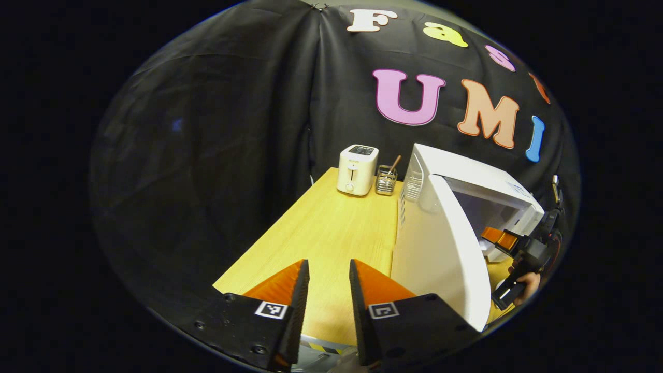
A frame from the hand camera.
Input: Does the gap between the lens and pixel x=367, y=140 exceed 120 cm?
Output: No.
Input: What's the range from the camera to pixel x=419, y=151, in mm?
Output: 384 mm.
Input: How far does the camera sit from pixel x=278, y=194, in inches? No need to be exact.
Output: 30 in.
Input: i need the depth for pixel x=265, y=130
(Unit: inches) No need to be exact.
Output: 21 in.
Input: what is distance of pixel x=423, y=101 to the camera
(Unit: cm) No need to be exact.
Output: 52 cm.
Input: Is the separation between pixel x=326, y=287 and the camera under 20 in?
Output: Yes.
